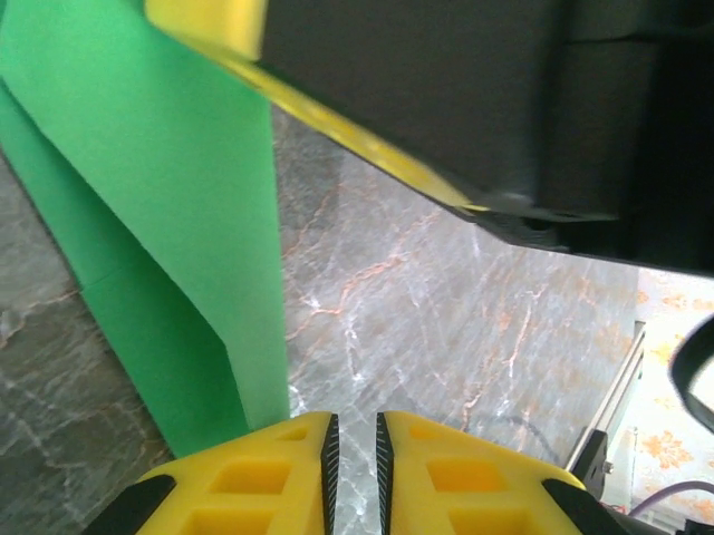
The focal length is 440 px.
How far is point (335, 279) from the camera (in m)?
0.119
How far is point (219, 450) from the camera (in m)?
0.072
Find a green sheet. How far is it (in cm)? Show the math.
Location: (152, 194)
Edges: (53, 230), (277, 215)
Span in the image = sqrt((277 - 53)**2 + (230 - 215)**2) = 225 px
True span ~ 4.4 cm
Distance = focal length * true span / span in the image = 440 * 4.4 / 225 = 8.6 cm
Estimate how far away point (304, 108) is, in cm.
6.4
